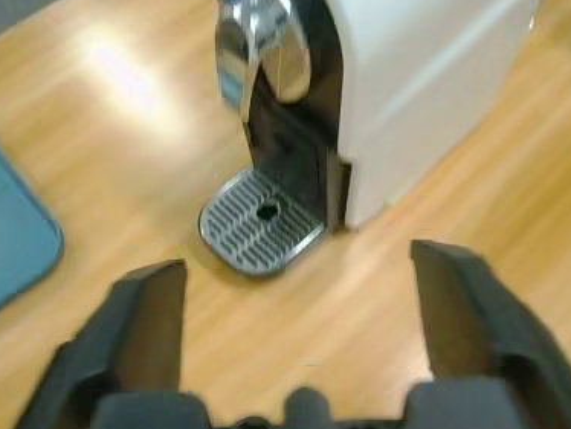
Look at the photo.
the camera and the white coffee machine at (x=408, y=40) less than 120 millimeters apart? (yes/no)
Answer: No
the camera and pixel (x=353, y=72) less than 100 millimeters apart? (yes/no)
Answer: No
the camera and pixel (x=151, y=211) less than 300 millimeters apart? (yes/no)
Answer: No
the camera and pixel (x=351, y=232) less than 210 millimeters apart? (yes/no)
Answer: No
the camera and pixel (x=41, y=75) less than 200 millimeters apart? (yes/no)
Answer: No
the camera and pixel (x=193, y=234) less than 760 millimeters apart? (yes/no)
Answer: Yes
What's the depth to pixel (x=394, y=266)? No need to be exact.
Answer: 358 millimeters
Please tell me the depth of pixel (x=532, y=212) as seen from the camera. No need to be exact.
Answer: 378 millimeters
